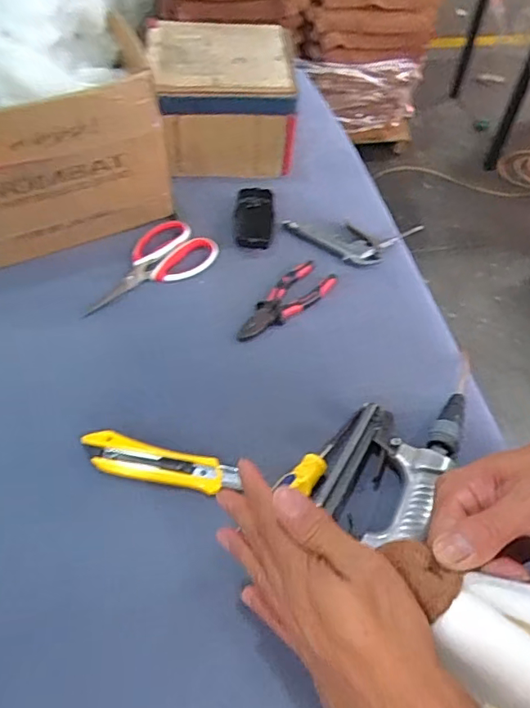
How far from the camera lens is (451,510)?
29.6cm

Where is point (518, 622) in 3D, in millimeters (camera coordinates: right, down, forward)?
(125, 133, 254)

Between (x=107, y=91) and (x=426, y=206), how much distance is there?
1721mm

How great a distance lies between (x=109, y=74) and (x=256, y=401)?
44.1 centimetres

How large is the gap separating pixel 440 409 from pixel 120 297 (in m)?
0.393

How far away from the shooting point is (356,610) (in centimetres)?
24.8

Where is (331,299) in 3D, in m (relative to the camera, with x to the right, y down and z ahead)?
(0.082, -0.067, 0.638)

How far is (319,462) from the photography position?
48.5 centimetres

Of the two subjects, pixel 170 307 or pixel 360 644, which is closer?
pixel 360 644

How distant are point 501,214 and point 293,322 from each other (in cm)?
173.7

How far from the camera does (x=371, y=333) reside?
619 mm

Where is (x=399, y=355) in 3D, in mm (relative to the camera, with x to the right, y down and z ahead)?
(157, 2, 602)

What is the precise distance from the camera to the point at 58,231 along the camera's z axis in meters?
0.651

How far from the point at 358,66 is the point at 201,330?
1.622 meters

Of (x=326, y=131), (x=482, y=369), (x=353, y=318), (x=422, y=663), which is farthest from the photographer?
(x=482, y=369)

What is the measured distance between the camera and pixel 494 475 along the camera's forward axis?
0.980 ft

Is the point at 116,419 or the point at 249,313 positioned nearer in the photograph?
the point at 116,419

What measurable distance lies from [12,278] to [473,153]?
212.3 cm

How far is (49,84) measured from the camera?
0.561 m

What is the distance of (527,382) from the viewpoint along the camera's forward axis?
1508 millimetres

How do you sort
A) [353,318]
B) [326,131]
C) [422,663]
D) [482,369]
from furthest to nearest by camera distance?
[482,369]
[326,131]
[353,318]
[422,663]

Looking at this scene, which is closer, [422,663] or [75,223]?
[422,663]

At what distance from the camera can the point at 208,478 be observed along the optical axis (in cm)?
47.9
